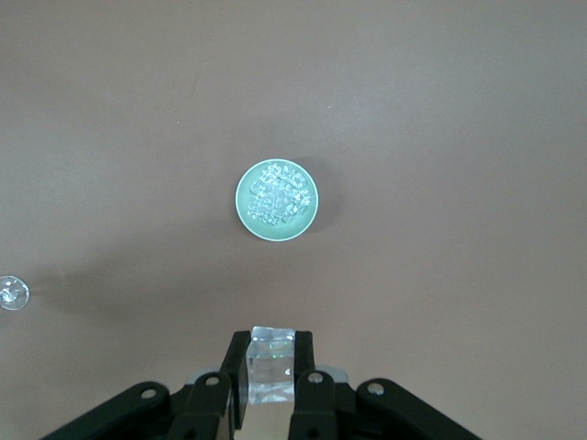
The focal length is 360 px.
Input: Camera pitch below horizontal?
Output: 80 deg.
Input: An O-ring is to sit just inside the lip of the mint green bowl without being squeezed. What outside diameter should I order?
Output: 12.4 cm.
